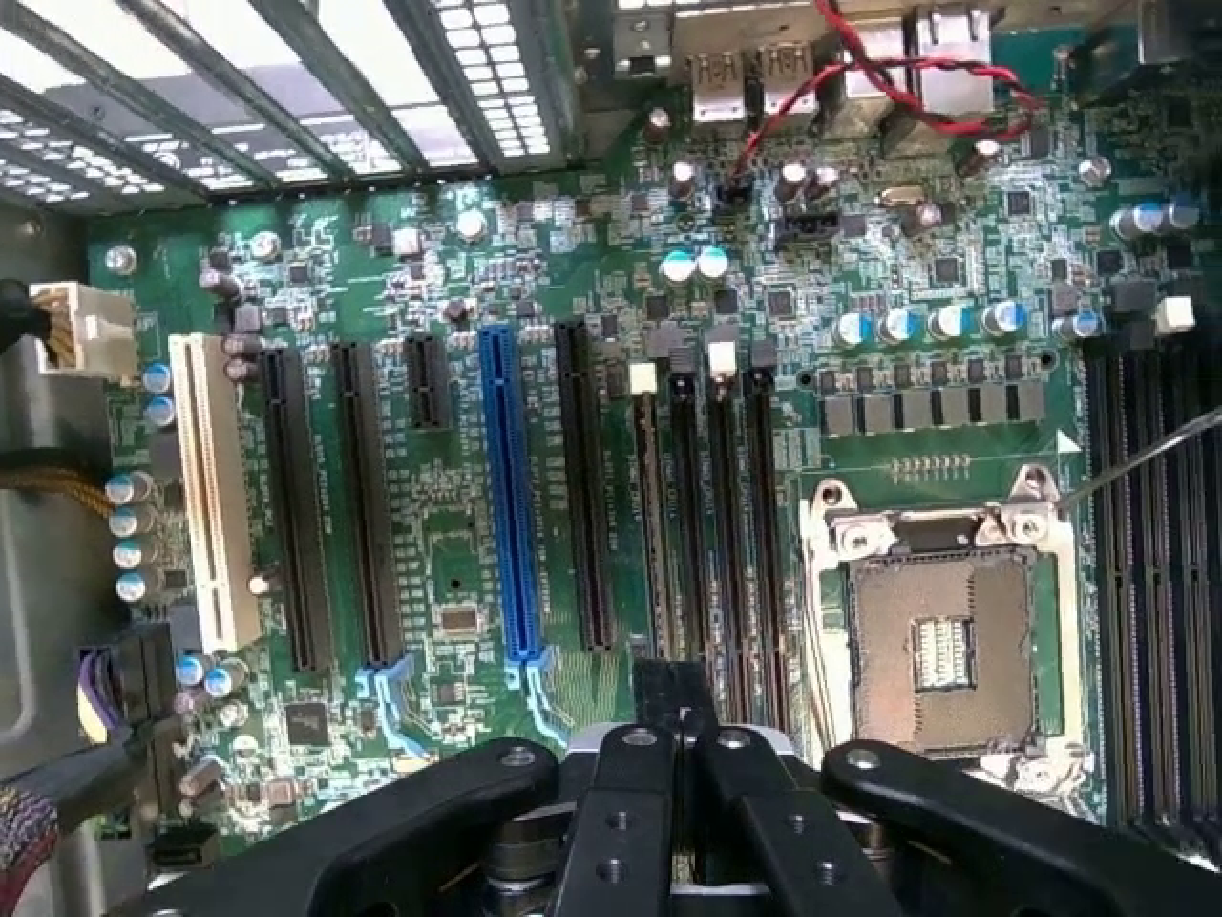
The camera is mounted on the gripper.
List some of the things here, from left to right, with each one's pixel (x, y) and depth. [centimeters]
1. white power connector: [102, 323], 19.3 cm
2. silver capacitor: [136, 486], 20.7 cm
3. silver capacitor: [207, 772], 21.3 cm
4. silver capacitor: [212, 281], 19.9 cm
5. white pci slot: [214, 480], 19.9 cm
6. black memory slot: [289, 438], 20.5 cm
7. black memory slot: [354, 365], 20.1 cm
8. black expansion slot: [428, 373], 20.0 cm
9. blue expansion slot: [497, 348], 20.3 cm
10. green motherboard: [508, 446], 20.2 cm
11. black memory slot: [577, 381], 20.1 cm
12. black memory slot: [644, 405], 20.6 cm
13. silver capacitor: [682, 180], 19.5 cm
14. black memory slot: [694, 585], 20.9 cm
15. black memory slot: [720, 398], 20.2 cm
16. black memory slot: [758, 384], 19.5 cm
17. silver capacitor: [793, 176], 19.4 cm
18. silver capacitor: [923, 218], 19.4 cm
19. black memory slot: [1106, 388], 20.1 cm

